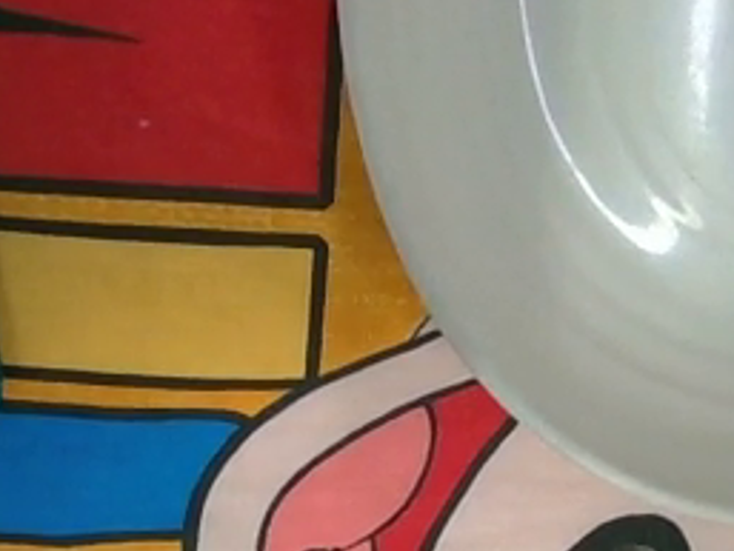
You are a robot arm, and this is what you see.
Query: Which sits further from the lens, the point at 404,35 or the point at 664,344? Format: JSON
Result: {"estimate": "point at 664,344"}
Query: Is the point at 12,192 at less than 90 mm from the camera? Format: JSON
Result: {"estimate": false}
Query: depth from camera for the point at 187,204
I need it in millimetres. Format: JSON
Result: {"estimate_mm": 174}
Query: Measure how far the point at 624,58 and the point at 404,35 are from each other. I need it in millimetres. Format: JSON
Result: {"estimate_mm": 40}
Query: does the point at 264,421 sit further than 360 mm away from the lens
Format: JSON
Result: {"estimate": false}
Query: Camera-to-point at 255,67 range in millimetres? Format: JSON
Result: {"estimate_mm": 167}
